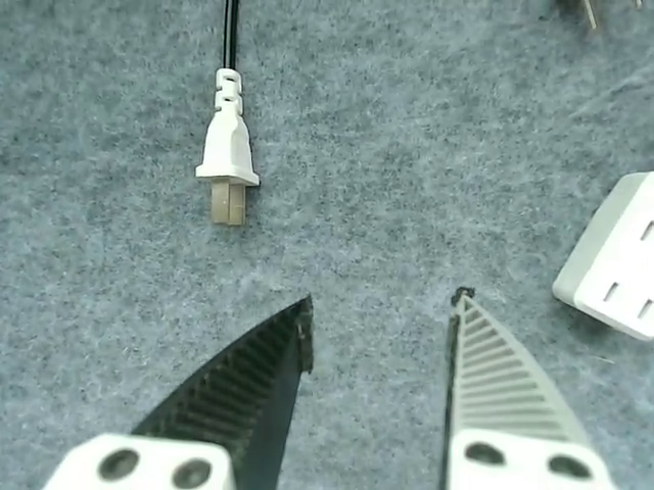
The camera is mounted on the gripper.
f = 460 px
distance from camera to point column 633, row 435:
0.169 metres
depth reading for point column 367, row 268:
0.169 metres
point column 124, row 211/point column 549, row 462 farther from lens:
Point column 124, row 211
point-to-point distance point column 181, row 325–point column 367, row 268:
0.075 metres
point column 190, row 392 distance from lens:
0.093 metres
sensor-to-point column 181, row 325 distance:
0.178 metres
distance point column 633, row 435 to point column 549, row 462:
0.130 metres
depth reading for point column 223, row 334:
0.178 metres
